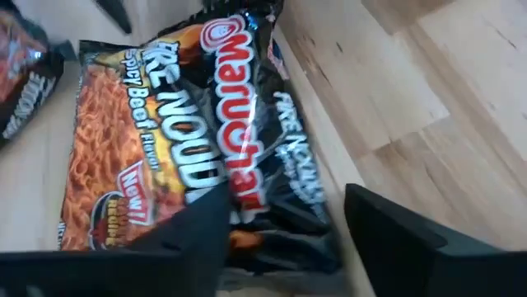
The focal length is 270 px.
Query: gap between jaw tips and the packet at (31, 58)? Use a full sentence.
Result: Measured at the fingertips, my distance to the packet at (31, 58) is 7.9 in.
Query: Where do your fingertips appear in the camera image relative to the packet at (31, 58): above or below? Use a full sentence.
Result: In the camera image, the fingertips are below the packet at (31, 58).
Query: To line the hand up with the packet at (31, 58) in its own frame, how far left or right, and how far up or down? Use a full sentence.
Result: To line the gripper up with the packet at (31, 58) in its own frame, it should move 6.7 in left and 2.0 in up.
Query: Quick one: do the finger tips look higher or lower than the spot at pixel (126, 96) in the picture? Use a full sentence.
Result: The finger tips are lower in the picture.
